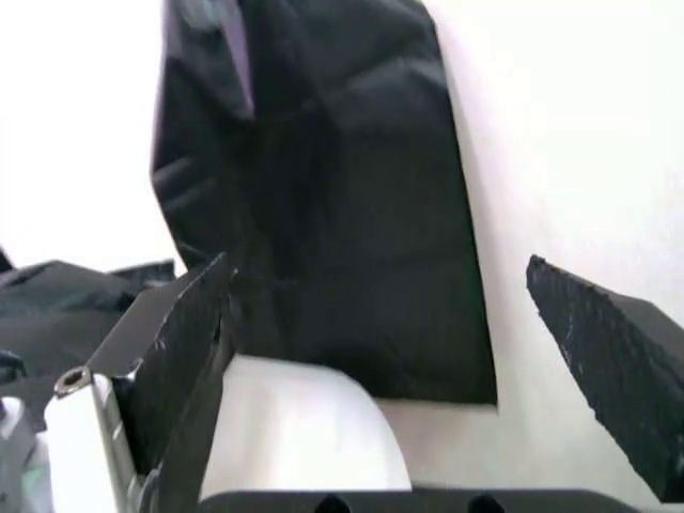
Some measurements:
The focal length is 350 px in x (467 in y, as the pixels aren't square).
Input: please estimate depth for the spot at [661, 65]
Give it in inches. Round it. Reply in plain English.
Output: In camera coordinates, the spot at [661, 65] has a depth of 8 in.
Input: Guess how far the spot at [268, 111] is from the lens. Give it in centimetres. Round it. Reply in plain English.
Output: Seen from the camera, the spot at [268, 111] lies at a depth of 28 cm.
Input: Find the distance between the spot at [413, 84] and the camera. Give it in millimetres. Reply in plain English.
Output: The camera is separated from the spot at [413, 84] by 235 mm.
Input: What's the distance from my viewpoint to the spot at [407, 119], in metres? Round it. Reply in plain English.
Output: The range from the camera to the spot at [407, 119] is 0.24 m.
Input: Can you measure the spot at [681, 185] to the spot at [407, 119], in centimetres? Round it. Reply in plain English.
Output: As the crow flies, the spot at [681, 185] to the spot at [407, 119] is 17 cm.
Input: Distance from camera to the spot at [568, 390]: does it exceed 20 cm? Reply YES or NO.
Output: YES.
